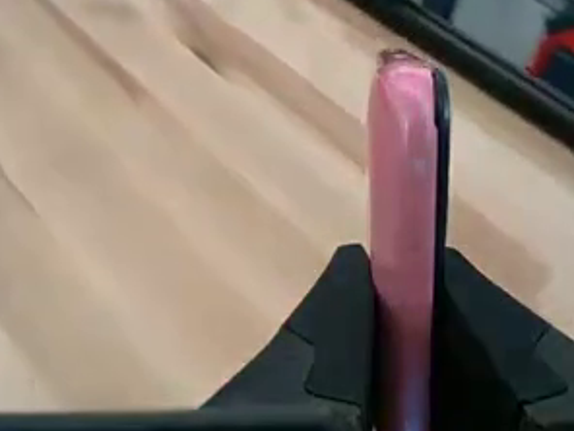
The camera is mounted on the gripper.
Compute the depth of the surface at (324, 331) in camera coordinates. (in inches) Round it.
About 3 inches from the camera.
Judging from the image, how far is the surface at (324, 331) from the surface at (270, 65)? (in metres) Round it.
Straight line: 0.35 metres.
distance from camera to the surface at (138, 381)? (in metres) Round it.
Close to 0.26 metres.
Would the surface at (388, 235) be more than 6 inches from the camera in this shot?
no
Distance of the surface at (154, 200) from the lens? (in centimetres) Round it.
Its depth is about 32 centimetres.
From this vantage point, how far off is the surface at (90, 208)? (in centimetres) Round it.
Around 31 centimetres.
